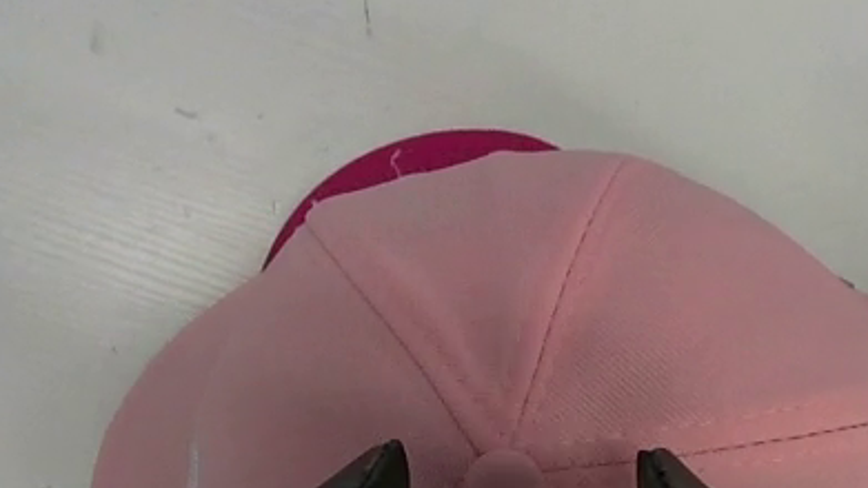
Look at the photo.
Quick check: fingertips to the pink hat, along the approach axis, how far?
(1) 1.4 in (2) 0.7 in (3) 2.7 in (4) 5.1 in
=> 1
